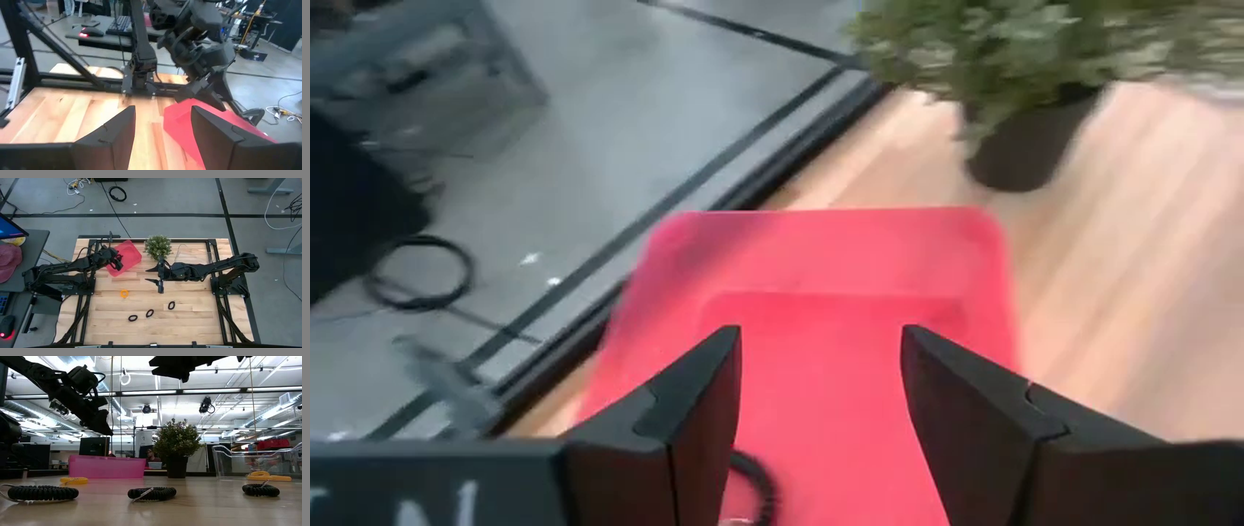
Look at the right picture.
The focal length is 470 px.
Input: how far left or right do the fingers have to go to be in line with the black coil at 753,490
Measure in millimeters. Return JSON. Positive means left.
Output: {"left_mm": 25}
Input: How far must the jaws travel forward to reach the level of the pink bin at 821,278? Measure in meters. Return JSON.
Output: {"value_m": 0.186}
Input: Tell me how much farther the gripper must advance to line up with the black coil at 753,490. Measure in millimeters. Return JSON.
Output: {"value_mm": 90}
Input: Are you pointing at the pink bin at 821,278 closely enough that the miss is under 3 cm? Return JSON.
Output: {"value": false}
